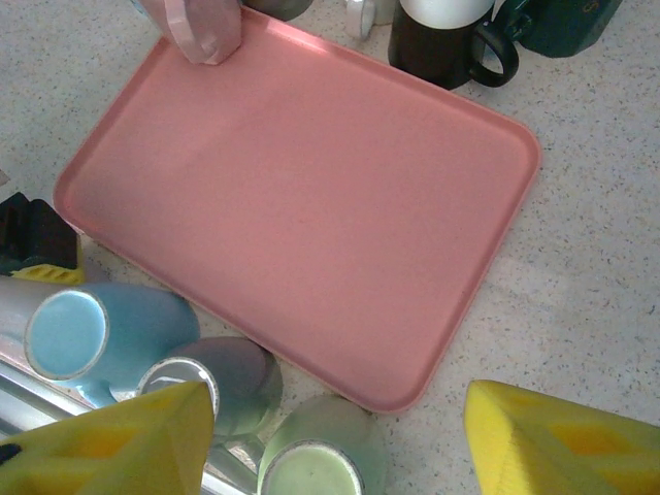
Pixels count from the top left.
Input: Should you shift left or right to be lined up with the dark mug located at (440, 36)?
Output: The answer is right.
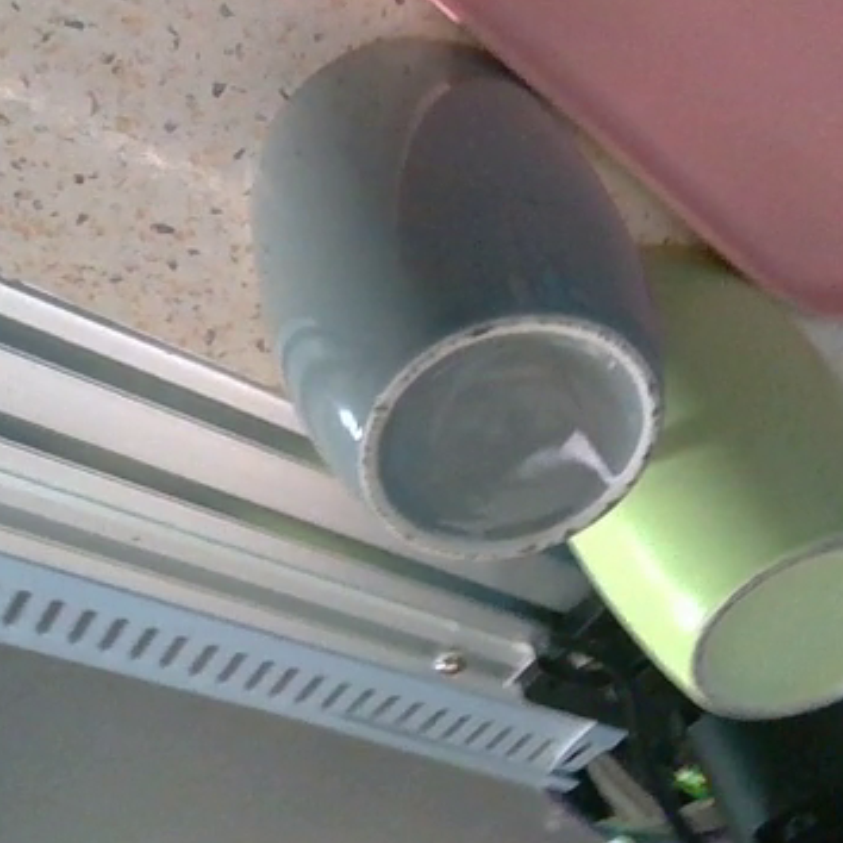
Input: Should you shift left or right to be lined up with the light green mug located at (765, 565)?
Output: The answer is right.
